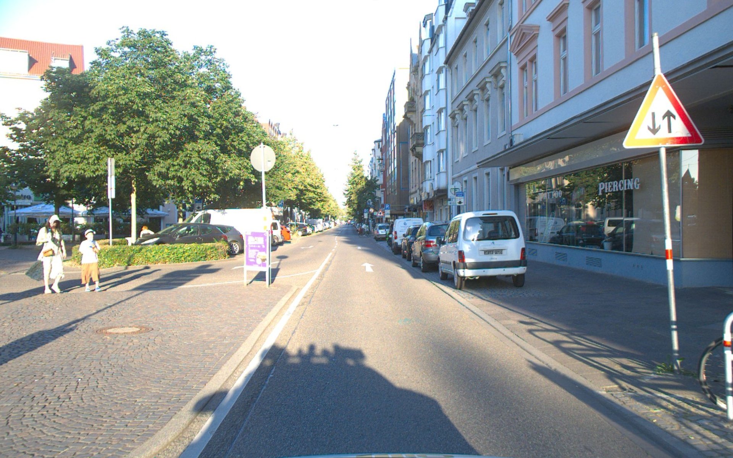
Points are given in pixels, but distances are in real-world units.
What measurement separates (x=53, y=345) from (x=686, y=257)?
11678 mm

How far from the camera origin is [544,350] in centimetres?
788

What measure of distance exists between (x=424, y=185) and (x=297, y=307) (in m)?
41.2

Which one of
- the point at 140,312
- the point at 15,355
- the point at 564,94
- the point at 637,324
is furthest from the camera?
the point at 564,94

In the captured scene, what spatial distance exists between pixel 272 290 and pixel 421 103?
4635cm

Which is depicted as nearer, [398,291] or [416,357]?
[416,357]

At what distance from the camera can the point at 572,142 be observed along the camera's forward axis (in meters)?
18.1

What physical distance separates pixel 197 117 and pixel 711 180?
65.6 feet

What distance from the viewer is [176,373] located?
247 inches

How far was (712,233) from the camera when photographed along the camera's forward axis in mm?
12660

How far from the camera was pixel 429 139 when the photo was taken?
5092cm

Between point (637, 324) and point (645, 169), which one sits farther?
point (645, 169)

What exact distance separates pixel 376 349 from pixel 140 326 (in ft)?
12.2

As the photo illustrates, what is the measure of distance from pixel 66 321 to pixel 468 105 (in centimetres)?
2809

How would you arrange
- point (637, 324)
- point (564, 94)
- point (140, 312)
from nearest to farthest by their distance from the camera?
point (637, 324), point (140, 312), point (564, 94)

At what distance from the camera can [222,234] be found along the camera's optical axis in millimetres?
26932

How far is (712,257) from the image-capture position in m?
12.6

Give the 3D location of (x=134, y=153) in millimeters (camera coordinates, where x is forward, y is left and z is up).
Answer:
(26804, 10338, 2970)

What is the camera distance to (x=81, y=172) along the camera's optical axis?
24027 millimetres

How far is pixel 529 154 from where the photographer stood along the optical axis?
69.2ft

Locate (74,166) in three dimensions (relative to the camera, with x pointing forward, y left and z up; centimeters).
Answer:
(2665, 1287, 242)

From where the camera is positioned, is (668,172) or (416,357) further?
(668,172)

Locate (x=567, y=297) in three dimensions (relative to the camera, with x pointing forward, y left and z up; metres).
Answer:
(12.37, -3.92, -1.39)
